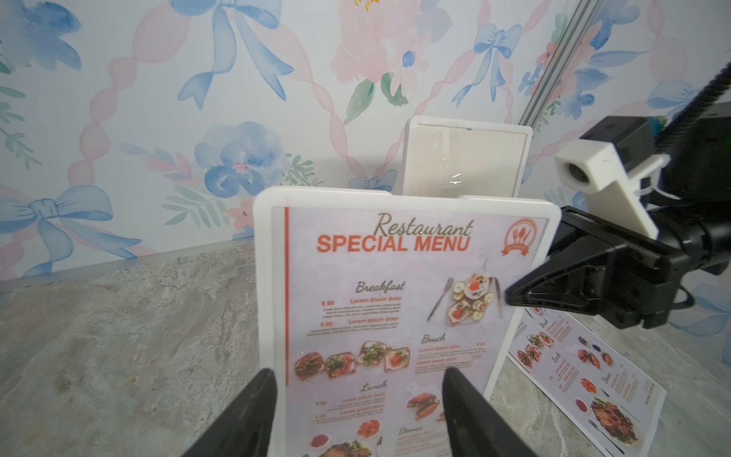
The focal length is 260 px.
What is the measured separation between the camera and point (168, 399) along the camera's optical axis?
313mm

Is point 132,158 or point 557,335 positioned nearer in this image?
point 132,158

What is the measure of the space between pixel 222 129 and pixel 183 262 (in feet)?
0.767

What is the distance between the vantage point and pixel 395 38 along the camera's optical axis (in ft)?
1.545

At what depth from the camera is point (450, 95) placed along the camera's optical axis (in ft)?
1.990

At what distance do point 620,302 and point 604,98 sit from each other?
0.695m

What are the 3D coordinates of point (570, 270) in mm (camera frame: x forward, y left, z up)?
(200, -166, -28)

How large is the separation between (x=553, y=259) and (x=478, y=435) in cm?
19.6

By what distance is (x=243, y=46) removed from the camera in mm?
372

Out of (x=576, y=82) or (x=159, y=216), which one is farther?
(x=576, y=82)

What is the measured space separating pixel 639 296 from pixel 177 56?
55.0 centimetres

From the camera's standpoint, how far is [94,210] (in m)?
0.395

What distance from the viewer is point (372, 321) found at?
0.189 metres

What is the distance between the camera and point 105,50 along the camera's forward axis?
1.012ft

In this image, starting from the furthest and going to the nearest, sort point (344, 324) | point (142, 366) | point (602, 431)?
point (602, 431) → point (142, 366) → point (344, 324)

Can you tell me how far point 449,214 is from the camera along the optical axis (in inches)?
6.64

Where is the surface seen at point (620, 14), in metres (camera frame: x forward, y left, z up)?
(0.585, -0.597, 0.470)
